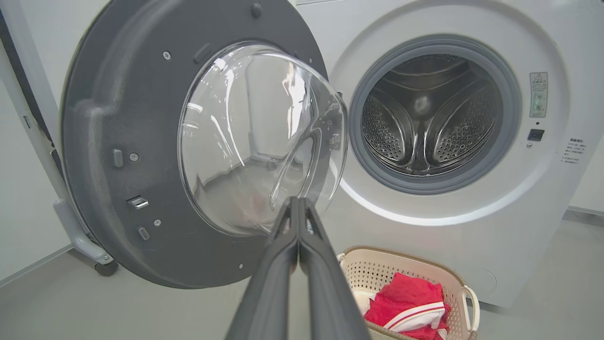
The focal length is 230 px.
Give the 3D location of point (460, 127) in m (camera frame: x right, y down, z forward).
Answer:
(0.319, -0.108, 0.461)

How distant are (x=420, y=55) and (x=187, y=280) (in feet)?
1.732

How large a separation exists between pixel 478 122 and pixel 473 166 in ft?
0.288

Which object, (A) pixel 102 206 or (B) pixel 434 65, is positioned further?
(B) pixel 434 65

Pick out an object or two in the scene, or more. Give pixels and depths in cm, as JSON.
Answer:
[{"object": "cream basket", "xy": [378, 264], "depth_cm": 59.2}, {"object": "washing machine door", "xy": [118, 156], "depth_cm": 18.9}, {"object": "white washing machine", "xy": [472, 236], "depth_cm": 49.9}]

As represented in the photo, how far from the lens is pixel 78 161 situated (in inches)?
6.98

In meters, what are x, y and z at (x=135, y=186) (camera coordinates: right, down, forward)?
(-0.149, 0.005, 0.204)

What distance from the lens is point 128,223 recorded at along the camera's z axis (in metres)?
0.205

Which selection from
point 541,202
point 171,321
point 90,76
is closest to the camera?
point 90,76

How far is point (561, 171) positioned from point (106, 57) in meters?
0.655

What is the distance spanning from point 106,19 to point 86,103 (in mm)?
71

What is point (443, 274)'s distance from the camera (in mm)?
517

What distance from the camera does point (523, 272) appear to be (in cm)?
48.6

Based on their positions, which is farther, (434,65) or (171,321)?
(171,321)

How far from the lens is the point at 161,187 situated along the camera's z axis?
0.224 metres

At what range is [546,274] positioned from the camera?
0.646 m

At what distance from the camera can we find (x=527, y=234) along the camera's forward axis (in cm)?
45.2

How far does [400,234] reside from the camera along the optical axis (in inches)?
22.30
